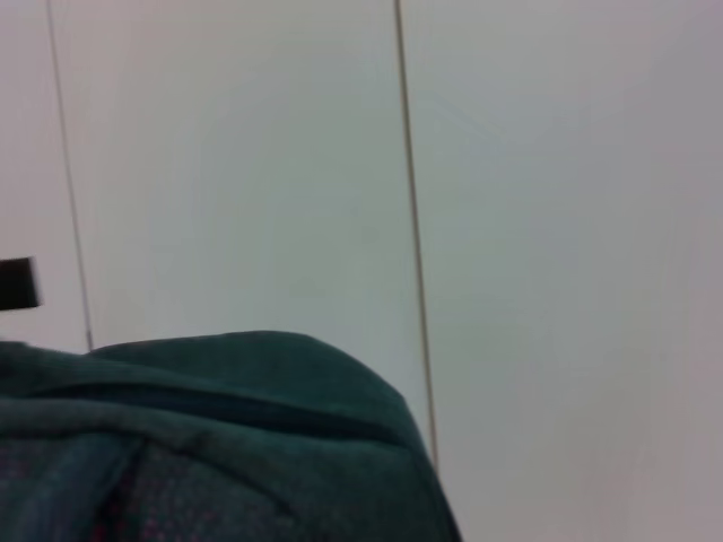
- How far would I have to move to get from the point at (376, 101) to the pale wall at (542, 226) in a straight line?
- 14.5 centimetres
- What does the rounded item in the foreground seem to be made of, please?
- It seems to be made of fabric.
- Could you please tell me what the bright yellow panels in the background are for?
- The panels in the background are actually a pale, whitish grey rather than bright yellow, and their purpose isn't clear from the photo.
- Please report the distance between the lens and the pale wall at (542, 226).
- 42.9 centimetres
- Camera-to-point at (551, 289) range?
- 43.0 centimetres
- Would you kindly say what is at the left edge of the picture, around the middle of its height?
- A small, dark, blocky object
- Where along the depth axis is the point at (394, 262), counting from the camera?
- 48.1 centimetres
